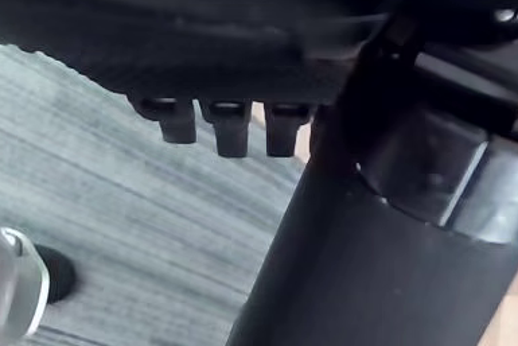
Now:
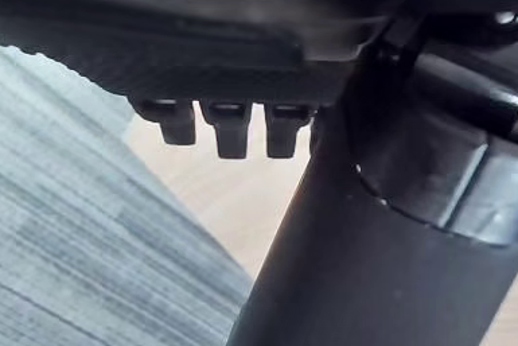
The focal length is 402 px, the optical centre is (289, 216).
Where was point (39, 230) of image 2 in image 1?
[72, 102]
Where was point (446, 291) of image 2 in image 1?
on the gripper
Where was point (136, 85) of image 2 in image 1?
on the gripper
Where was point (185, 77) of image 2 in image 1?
on the gripper
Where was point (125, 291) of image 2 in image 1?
[161, 156]
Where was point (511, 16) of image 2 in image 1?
on the gripper
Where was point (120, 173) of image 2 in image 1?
hidden
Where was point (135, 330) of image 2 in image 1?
[177, 190]
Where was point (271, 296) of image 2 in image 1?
on the gripper
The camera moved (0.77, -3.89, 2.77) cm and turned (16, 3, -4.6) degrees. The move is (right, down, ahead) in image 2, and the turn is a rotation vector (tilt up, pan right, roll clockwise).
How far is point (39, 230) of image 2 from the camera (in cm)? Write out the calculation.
Same point in image 1: (72, 102)
Lens distortion: small
With the camera's turn undone = (72, 102) rotated by (-16, -3, 4.6) degrees = (60, 198)
Parallax in y = 198 − 230 = -32 px
Pixels from centre = 198 − 216 = -18 px
Depth = (focal length × move down − pixels from centre × move ahead) / parallax = (402 × (-3.89) − (-18) × 2.77) / (-32) = (-1563.78 − (-49.86)) / (-32) = -1513.92 / (-32) = 47.3 cm
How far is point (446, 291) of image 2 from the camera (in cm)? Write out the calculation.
Same point in image 1: it moves with the camera, so can't triangulate
Depth ≈ 4.7 cm
